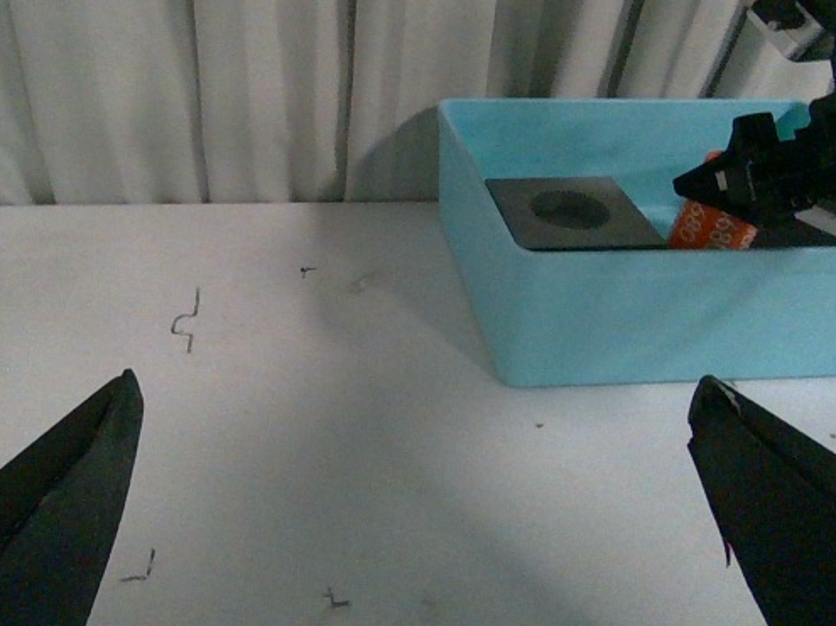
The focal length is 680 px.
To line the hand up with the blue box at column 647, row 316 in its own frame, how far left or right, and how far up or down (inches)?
Right 6.6in and down 6.3in.

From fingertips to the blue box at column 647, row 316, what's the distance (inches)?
13.0in.

